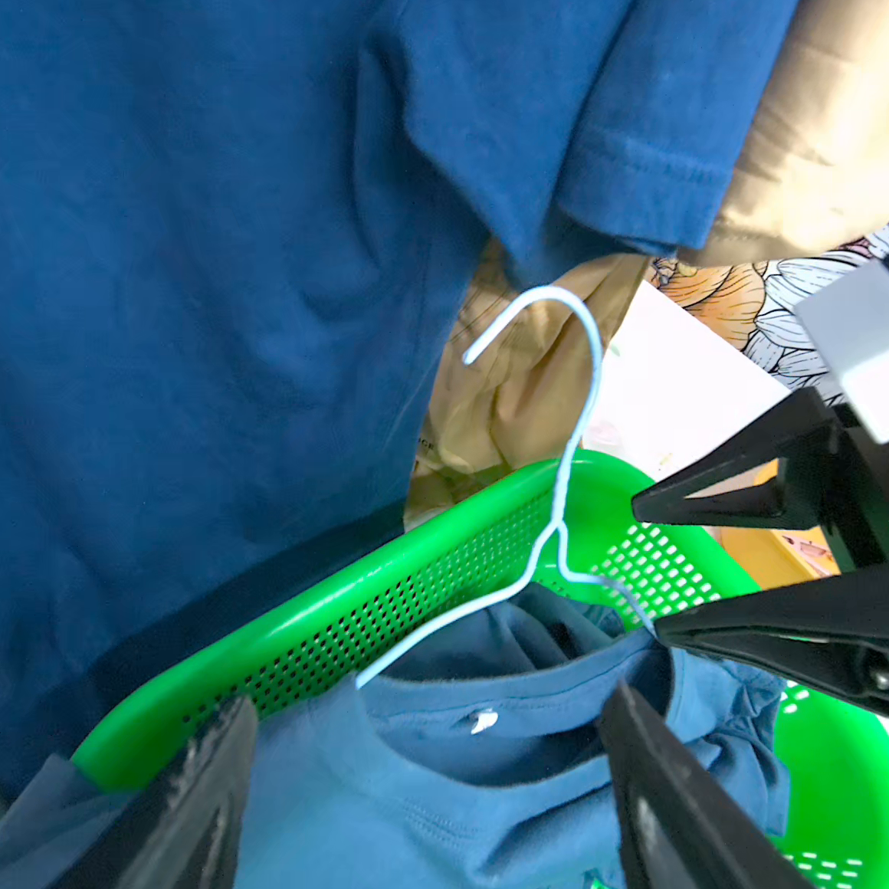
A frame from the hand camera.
The navy t-shirt at (102,231) within 40 cm of the fingers' ends?
A: Yes
B: No
A
Along the approach axis only, how far from the fingertips to the green basket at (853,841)?
A: 5.8 cm
B: 8.6 cm
B
What planar nudge makes the fingers point straight at the green basket?
A: 21.5 cm left, 20.9 cm down
B: 21.5 cm right, 20.9 cm down
C: 21.5 cm right, 20.9 cm up
D: 21.5 cm left, 20.9 cm up
B
